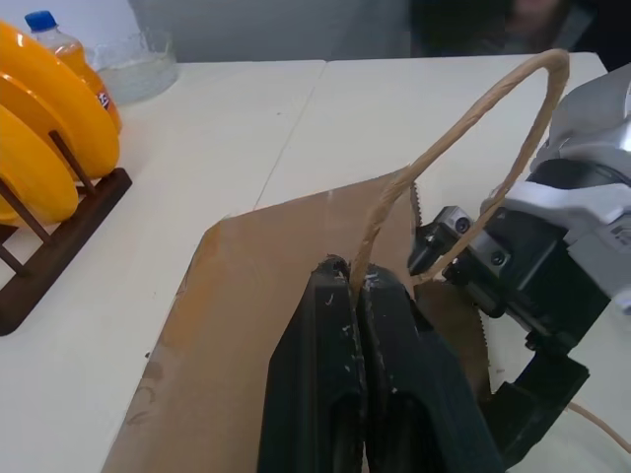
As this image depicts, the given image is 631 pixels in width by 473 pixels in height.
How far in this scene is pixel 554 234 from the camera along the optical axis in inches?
5.98

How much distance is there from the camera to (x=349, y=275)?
0.270 feet

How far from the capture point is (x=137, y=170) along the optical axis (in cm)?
48.7

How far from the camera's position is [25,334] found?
1.062 feet

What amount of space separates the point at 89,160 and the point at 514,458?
44.3 cm

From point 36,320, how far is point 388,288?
36.6 centimetres

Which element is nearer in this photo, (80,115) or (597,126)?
(597,126)

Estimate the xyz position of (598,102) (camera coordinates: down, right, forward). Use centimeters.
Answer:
(-6.0, 12.4, 16.9)

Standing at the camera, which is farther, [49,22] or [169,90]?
[169,90]

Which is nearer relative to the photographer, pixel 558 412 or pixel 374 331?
pixel 374 331

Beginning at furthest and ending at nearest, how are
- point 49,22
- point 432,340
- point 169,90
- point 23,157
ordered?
point 169,90, point 49,22, point 23,157, point 432,340

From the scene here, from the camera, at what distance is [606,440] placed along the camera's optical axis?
20.8 cm

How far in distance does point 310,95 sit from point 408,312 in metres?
0.56

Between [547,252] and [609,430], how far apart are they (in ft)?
0.44

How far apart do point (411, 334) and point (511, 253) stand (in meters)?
0.11

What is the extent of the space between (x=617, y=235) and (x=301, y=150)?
14.51 inches

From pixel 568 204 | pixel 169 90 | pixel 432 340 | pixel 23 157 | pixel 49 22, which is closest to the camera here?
pixel 432 340

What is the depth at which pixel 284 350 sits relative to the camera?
6.7 centimetres

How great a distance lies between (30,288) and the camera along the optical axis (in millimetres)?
340

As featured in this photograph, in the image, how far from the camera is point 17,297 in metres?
0.33

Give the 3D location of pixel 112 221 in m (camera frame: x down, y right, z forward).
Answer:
(-0.020, -0.220, 0.421)

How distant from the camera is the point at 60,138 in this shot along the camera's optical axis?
386 mm

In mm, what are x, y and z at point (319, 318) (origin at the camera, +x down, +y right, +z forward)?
(14, 1, 68)
